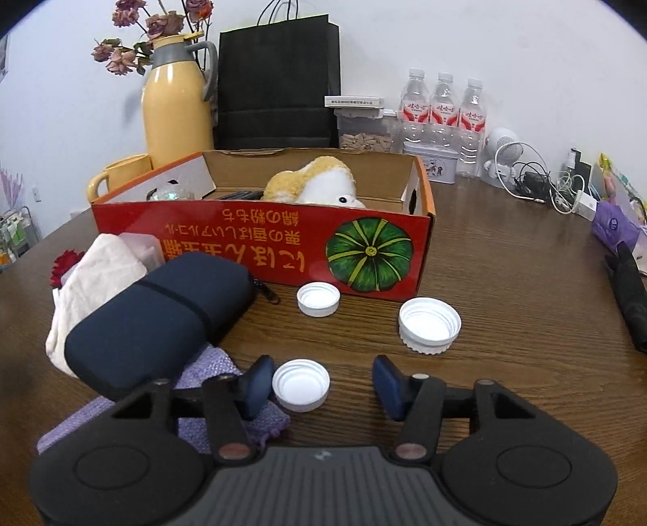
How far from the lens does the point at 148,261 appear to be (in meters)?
0.223

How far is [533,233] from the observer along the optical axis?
34.6cm

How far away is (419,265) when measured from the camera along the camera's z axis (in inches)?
7.75

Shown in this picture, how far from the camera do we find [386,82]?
528 mm

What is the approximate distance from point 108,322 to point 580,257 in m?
0.503

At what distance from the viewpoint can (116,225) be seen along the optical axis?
0.242m

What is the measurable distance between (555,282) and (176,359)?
34.0 centimetres

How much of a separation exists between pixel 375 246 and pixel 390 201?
0.740 ft

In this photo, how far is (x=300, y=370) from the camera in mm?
156

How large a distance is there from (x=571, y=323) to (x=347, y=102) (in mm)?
468

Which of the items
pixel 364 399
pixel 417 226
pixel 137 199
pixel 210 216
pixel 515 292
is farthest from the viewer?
pixel 137 199

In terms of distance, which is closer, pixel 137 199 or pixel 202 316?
pixel 202 316

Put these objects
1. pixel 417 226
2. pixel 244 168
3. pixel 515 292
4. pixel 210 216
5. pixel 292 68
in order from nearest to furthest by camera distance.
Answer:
pixel 417 226 < pixel 210 216 < pixel 515 292 < pixel 244 168 < pixel 292 68

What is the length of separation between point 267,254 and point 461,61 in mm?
616

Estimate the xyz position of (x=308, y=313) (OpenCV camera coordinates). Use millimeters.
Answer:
(-10, 15, 207)

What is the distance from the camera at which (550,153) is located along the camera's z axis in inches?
19.64

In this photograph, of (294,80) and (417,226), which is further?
(294,80)

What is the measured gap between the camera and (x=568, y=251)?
30.9cm

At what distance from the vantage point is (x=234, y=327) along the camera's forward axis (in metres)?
0.199

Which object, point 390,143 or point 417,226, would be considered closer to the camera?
point 417,226

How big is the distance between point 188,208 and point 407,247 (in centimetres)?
16.5

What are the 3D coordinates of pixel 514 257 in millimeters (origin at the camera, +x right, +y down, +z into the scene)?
(213, -39, 286)

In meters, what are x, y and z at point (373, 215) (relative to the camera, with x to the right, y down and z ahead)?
(0.031, -0.048, 0.183)
